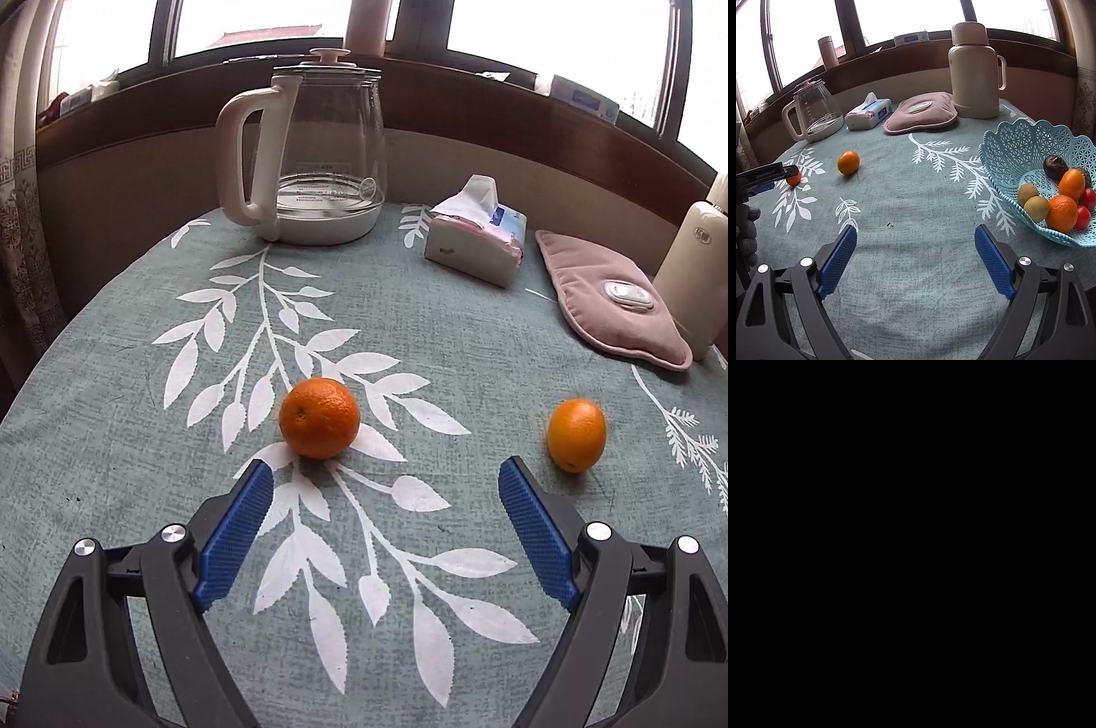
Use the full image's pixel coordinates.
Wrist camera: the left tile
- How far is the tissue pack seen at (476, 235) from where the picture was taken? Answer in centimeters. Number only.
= 29.5
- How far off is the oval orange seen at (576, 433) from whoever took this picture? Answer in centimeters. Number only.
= 15.9
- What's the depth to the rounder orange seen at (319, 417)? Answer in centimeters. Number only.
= 15.2
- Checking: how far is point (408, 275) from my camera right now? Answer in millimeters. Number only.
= 296
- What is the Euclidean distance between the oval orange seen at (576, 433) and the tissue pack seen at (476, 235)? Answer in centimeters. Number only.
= 21.0
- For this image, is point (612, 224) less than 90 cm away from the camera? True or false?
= true
